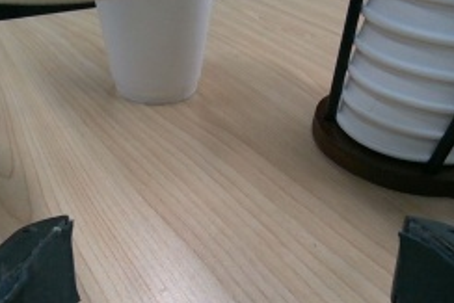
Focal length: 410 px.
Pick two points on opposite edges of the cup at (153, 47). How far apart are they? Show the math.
True size ≈ 6.3 cm
Endpoints: (106, 47), (203, 47)
Apparent size = 203 - 106 = 97 px
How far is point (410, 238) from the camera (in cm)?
8.6
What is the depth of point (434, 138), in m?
0.20
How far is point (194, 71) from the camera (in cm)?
27.3
